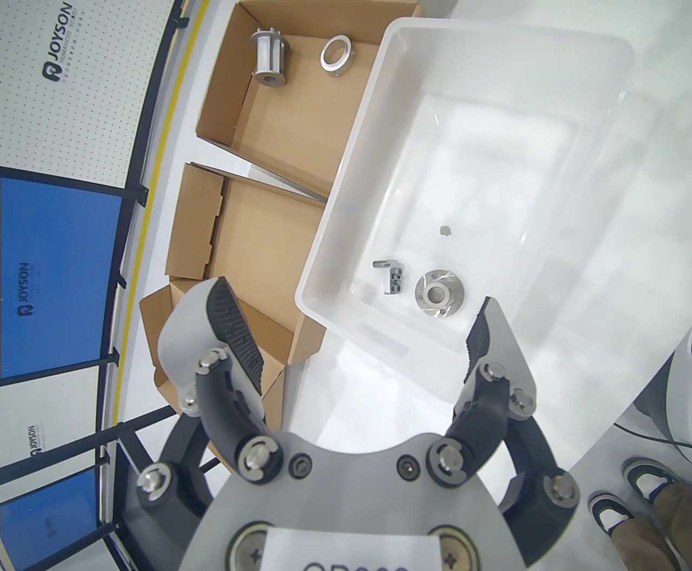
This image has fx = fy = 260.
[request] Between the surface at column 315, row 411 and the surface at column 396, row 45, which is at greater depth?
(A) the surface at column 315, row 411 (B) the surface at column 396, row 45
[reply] A
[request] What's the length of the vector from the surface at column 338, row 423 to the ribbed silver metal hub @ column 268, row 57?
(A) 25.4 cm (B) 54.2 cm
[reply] B
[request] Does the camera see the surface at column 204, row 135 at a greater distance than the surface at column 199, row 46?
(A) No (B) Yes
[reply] A
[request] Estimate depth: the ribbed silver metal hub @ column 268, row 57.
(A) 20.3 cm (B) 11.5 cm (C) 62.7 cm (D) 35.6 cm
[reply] D
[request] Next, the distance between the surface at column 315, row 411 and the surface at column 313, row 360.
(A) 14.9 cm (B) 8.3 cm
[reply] B
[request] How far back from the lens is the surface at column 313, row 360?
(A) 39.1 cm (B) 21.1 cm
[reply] A
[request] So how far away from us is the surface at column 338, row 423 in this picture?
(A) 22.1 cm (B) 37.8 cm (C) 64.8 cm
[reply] B
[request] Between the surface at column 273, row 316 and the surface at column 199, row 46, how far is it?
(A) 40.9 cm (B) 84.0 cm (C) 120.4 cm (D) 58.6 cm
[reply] D
